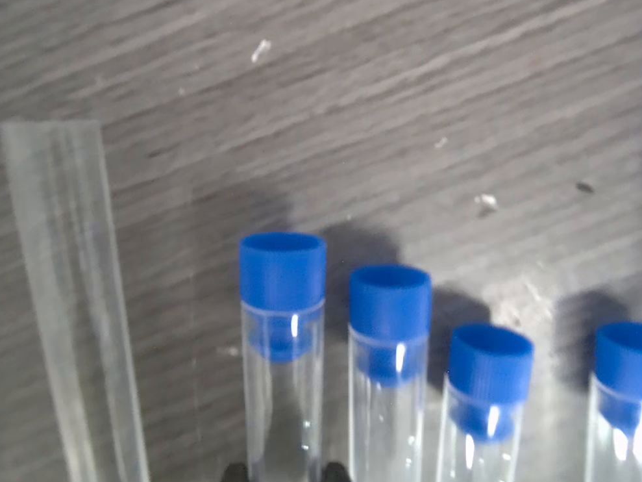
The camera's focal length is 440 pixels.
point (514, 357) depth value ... 90 millimetres
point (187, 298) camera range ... 87 millimetres
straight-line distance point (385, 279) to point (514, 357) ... 30 millimetres
